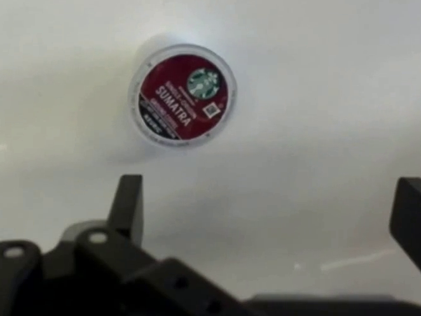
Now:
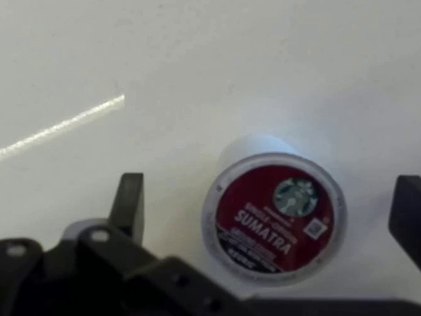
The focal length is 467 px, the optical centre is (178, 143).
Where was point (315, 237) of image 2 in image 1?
[210, 116]
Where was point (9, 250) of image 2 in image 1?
on the gripper
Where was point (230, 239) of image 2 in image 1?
[148, 107]
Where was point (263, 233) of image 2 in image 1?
[173, 107]
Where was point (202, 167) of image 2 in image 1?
[124, 51]
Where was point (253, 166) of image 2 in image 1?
[178, 53]
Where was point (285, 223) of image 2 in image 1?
[191, 102]
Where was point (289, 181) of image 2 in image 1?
[201, 70]
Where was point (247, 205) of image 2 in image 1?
[167, 83]
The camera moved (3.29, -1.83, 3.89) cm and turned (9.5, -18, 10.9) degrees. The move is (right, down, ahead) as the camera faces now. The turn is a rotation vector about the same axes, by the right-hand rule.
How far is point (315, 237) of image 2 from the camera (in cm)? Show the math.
In image 1: (210, 116)
Lens distortion: small
With the camera's turn undone = (210, 116) rotated by (-9.5, 18, -10.9) degrees = (367, 174)
Disparity in y = 174 - 237 = -63 px
Pixels from centre = 174 - 143 = 31 px
Depth = (focal length × move down - pixels from centre × move ahead) / disparity = (467 × (-1.83) - 31 × 3.89) / (-63) = (-854.61 - 120.59) / (-63) = -975.2 / (-63) = 15.5 cm
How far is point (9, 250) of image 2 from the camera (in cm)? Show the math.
In image 1: it moves with the camera, so can't triangulate
Depth by eye ≈ 10.6 cm
